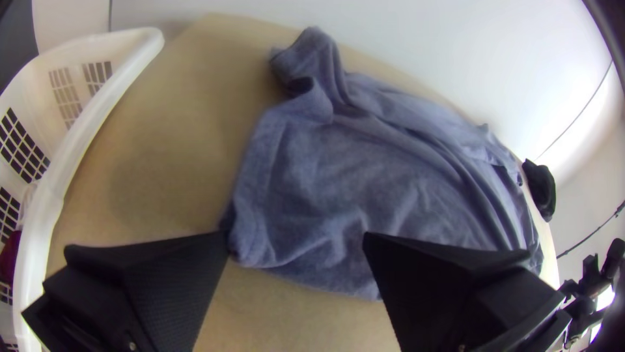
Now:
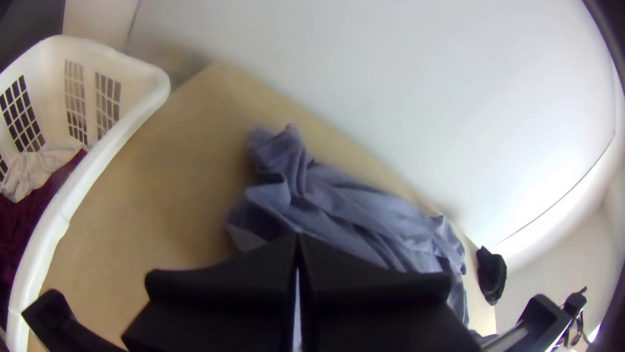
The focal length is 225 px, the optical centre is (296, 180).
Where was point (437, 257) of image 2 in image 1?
[494, 166]
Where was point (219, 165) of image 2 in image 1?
[239, 90]
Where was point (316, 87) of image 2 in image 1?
[320, 16]
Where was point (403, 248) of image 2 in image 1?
[463, 155]
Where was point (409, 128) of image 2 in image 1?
[427, 39]
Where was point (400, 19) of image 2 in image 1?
out of view
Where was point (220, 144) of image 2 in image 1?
[235, 72]
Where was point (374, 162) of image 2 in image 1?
[404, 76]
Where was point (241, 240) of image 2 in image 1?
[289, 160]
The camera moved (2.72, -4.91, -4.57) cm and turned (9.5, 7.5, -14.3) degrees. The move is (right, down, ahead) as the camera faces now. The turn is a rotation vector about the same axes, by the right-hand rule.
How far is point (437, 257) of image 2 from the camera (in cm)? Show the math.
Match in image 1: (494, 166)
Lens distortion: too large to triangulate
Estimated depth ~ 40.6 cm
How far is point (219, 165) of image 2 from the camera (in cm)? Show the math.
Match in image 1: (239, 90)
Lens distortion: too large to triangulate
Estimated depth ~ 24.8 cm
